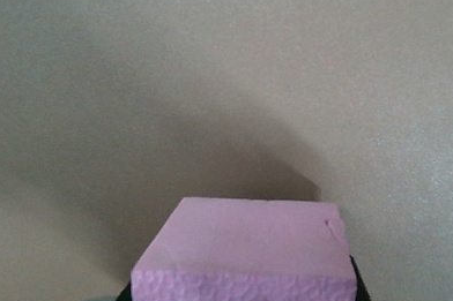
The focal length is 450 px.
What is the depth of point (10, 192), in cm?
18.5
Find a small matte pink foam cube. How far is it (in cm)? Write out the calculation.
Location: (244, 283)
Endpoints: (133, 295), (354, 295)
Apparent span = 354 − 133 = 221 px
Real span ≈ 5.8 cm
Depth = focal length × real span ÷ apparent span = 450 × 5.8 ÷ 221 = 11.8 cm
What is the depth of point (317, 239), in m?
0.14
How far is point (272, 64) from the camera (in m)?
0.18
